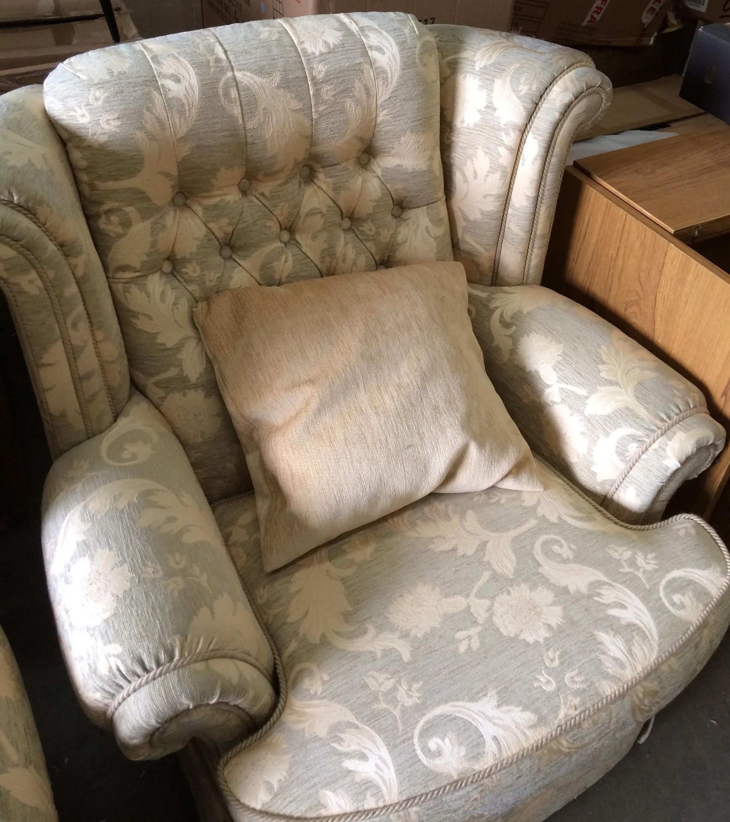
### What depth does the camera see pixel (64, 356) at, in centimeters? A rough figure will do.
138 cm

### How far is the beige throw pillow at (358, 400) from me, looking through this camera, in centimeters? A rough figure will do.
145 cm

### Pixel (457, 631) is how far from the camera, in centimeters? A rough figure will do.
140 cm

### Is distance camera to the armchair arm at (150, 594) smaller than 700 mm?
no

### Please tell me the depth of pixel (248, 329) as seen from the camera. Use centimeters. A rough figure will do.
147 cm

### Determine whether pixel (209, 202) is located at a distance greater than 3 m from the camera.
no

